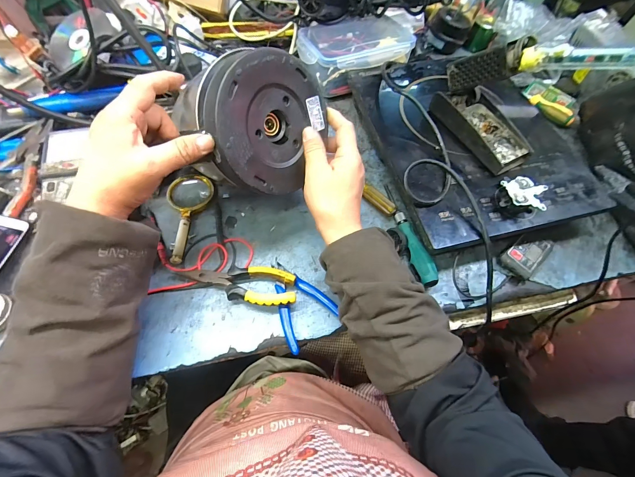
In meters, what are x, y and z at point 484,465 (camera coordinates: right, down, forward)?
(0.135, 0.183, 0.237)

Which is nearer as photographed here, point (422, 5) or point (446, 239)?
point (446, 239)

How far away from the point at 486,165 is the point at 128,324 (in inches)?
19.78

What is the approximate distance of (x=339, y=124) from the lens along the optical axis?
35.7 cm

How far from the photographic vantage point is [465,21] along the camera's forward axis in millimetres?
650

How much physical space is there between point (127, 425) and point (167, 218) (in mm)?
866

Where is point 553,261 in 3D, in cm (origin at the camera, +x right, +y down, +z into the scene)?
(35.5, 3.4, 44.0)

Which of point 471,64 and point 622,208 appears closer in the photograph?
point 471,64

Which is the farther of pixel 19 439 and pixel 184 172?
pixel 184 172

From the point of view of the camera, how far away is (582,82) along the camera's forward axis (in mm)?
595

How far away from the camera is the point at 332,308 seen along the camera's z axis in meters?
0.392

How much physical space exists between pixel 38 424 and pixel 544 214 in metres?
0.607

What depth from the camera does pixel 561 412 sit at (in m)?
1.085

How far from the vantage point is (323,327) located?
1.255ft

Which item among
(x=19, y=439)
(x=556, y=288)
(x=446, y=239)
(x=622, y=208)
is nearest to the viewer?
(x=19, y=439)

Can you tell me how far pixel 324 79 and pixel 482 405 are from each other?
1.837 ft

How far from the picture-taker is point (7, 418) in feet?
0.793

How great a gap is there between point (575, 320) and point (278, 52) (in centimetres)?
129.4

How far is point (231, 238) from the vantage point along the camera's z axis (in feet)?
1.431

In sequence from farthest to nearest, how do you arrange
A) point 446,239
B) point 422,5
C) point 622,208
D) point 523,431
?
point 422,5 → point 622,208 → point 446,239 → point 523,431

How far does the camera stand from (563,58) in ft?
1.102

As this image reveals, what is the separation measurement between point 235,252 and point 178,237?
0.083 m

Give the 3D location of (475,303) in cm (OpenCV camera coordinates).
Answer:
(22.2, 9.1, 41.2)
